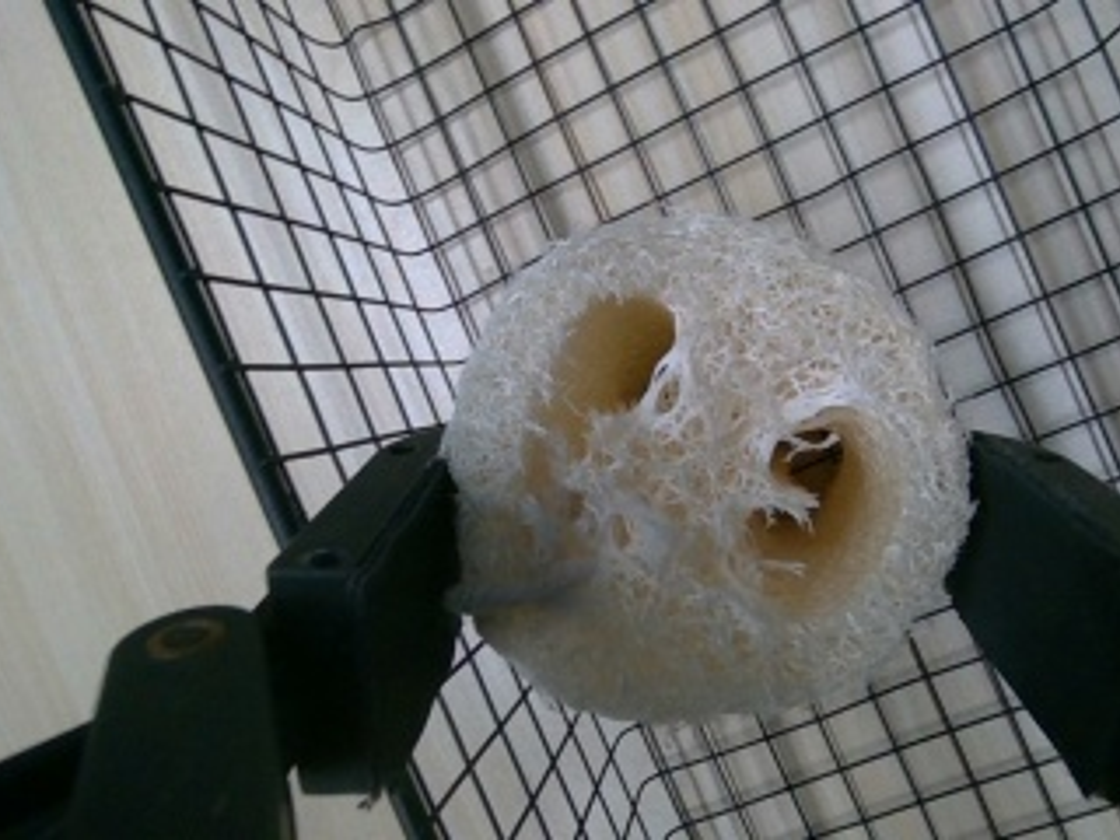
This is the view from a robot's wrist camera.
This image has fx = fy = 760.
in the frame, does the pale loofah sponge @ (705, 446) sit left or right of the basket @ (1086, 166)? Left
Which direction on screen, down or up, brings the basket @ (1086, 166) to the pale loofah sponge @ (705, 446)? Down
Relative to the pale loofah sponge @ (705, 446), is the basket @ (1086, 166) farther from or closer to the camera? Farther
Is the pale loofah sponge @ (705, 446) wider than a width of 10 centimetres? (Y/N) N
